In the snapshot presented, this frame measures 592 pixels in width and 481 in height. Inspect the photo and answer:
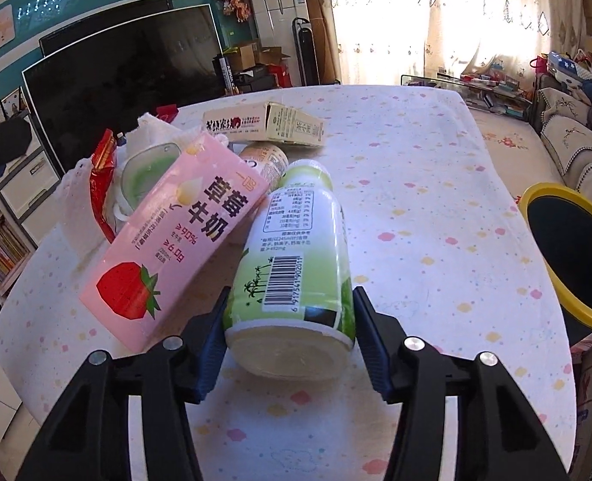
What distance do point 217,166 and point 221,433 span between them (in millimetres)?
137

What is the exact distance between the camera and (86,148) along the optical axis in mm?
1116

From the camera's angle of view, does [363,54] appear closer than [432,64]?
No

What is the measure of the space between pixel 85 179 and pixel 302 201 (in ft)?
0.668

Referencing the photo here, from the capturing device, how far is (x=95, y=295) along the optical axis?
10.9cm

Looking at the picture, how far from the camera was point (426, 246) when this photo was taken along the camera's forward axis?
165 mm

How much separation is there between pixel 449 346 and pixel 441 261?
59 millimetres

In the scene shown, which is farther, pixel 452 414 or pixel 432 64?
pixel 432 64

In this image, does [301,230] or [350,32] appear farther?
[350,32]

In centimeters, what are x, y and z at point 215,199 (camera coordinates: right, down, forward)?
(-3.9, -2.0, 12.5)

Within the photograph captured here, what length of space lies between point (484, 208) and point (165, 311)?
0.239 meters

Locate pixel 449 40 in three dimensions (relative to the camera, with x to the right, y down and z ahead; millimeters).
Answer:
(1497, -1884, 1646)

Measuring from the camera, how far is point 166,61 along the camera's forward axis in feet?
4.423

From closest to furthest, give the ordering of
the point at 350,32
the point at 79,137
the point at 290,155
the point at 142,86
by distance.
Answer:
the point at 290,155, the point at 79,137, the point at 142,86, the point at 350,32

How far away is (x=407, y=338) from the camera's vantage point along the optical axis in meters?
0.075

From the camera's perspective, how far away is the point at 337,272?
10.2 cm

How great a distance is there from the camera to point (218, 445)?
9.8 centimetres

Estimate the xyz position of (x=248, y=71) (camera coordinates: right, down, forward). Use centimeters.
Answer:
(-37.4, -132.5, 174.6)

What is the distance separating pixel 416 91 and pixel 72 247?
1.683 feet

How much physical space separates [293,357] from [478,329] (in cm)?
10.8

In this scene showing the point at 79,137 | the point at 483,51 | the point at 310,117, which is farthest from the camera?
the point at 483,51

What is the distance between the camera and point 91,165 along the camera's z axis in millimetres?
183

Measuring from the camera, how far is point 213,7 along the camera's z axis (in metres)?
1.531
